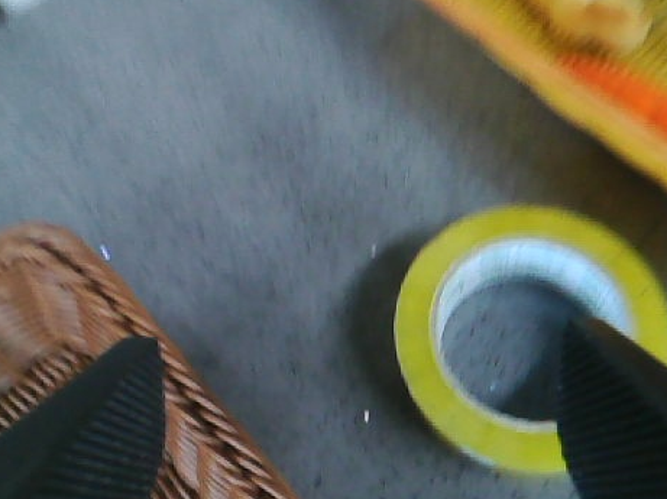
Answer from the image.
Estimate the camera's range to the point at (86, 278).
0.320 m
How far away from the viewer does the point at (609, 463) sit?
0.093 m
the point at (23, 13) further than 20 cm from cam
yes
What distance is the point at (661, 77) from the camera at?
0.355 m
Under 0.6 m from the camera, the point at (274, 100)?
yes
